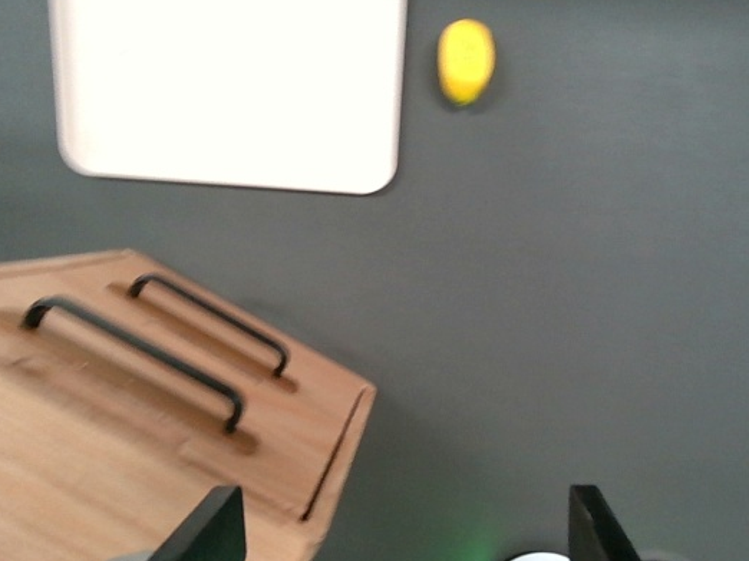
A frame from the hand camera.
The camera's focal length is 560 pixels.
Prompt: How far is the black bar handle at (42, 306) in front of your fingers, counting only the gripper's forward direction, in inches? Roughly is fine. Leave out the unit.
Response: 9

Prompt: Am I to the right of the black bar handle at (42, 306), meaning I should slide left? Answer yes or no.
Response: yes

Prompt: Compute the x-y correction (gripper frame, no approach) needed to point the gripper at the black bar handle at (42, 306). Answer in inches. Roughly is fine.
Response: left by 11; up by 1

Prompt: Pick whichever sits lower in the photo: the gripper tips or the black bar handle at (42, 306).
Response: the gripper tips

